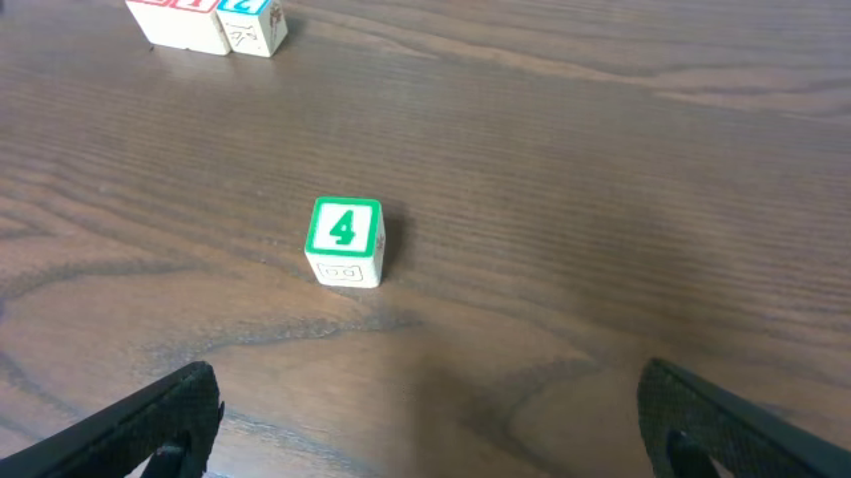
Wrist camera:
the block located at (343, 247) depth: 18.2 cm
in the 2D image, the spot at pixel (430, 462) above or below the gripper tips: below
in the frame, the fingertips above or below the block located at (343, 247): below
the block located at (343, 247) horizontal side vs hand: left
